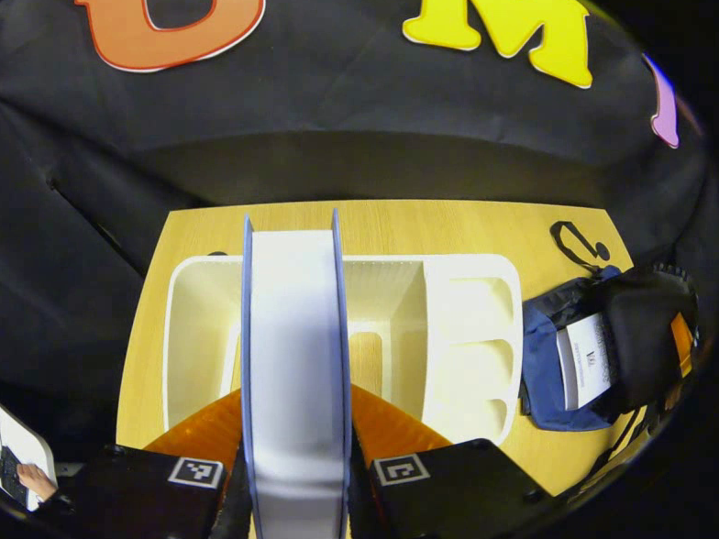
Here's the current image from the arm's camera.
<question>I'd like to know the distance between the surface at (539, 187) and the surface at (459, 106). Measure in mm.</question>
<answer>~299 mm.</answer>
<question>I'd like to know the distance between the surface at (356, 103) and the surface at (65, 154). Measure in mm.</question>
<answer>~524 mm.</answer>
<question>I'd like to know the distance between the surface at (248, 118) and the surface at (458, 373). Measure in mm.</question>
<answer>~438 mm.</answer>
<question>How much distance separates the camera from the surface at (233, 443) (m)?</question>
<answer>~0.08 m.</answer>
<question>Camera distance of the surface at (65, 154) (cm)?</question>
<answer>~28 cm.</answer>
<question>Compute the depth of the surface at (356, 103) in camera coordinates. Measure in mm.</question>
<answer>~352 mm.</answer>
